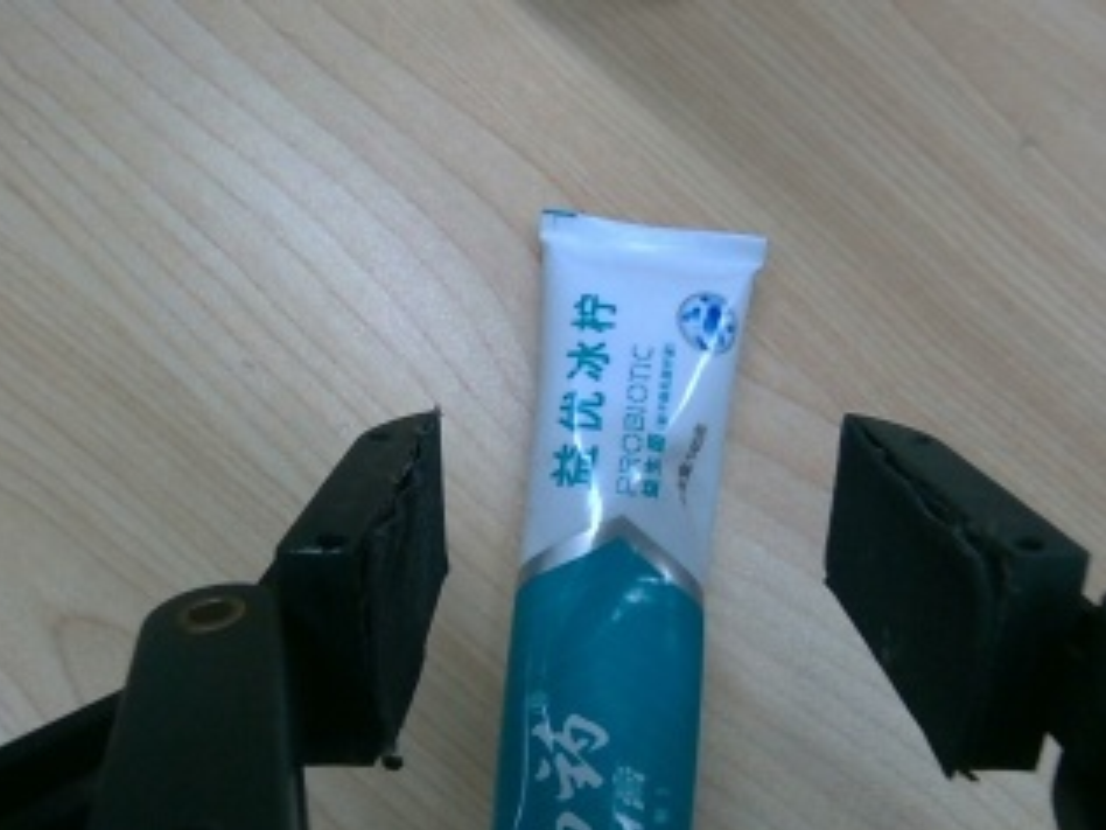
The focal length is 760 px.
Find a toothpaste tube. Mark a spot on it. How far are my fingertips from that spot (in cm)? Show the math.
Where the fingertips would meet: pixel (632, 464), depth ≈ 11.2 cm
Toothpaste tube: pixel (642, 285), depth ≈ 14.8 cm
Ahead = object depth - fingertip depth = 14.8 - 11.2 = 3.6 cm
Right of the fingertips ≈ 0.5 cm
Down from the fingertips ≈ -3.3 cm
Distance = sqrt(ahead^2 + right^2 + down^2) = sqrt(3.6^2 + 0.5^2 + (-3.3)^2) = 4.9 cm
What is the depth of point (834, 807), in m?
0.144
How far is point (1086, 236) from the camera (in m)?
0.172
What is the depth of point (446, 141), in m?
0.167
